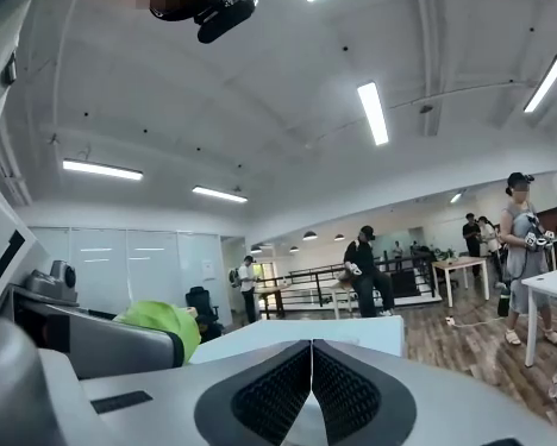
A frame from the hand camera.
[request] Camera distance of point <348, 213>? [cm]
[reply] Depth: 353.7 centimetres.
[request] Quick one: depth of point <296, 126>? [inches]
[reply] It's 120.4 inches away.
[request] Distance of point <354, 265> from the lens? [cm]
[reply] Around 234.4 centimetres.
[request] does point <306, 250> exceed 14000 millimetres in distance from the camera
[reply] no
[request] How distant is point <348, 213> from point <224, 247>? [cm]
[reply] Best guess: 350.8 centimetres.
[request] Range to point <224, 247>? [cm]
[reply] 515.5 centimetres from the camera.
